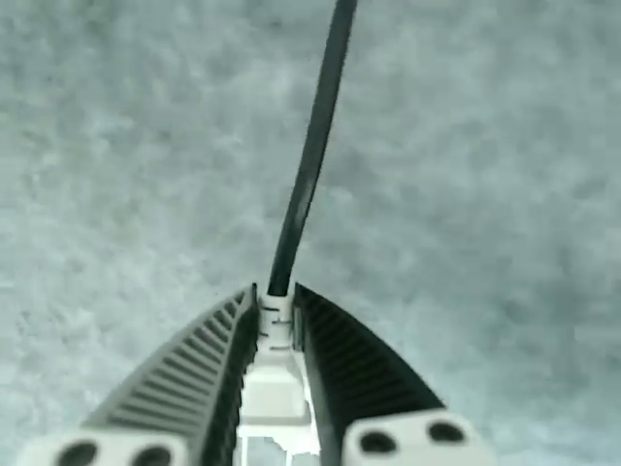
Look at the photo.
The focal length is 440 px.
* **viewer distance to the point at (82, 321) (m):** 0.211
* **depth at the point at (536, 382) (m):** 0.212
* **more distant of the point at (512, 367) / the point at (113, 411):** point at (512, 367)
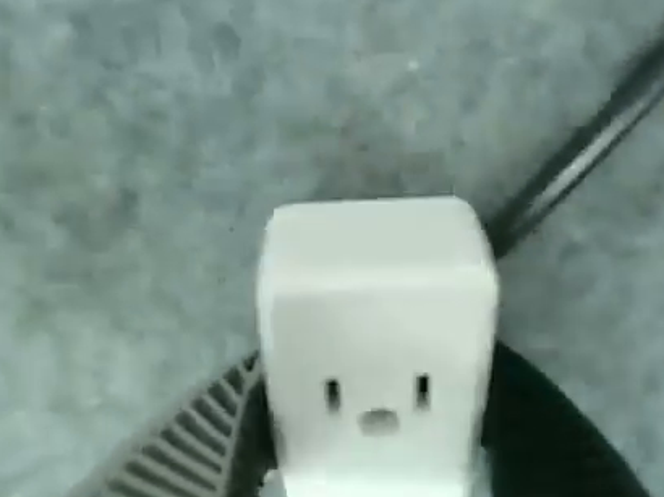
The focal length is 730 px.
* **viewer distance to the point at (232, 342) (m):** 0.141
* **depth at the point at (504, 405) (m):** 0.109
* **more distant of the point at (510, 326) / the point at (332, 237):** point at (510, 326)
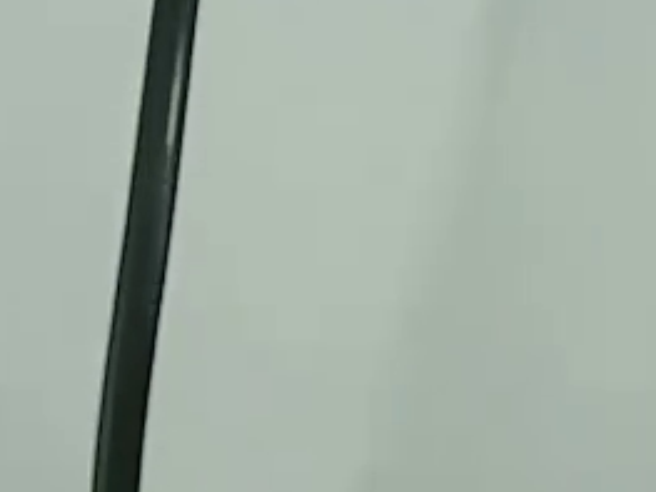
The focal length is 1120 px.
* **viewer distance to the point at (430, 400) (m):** 0.596
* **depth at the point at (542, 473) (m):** 0.595
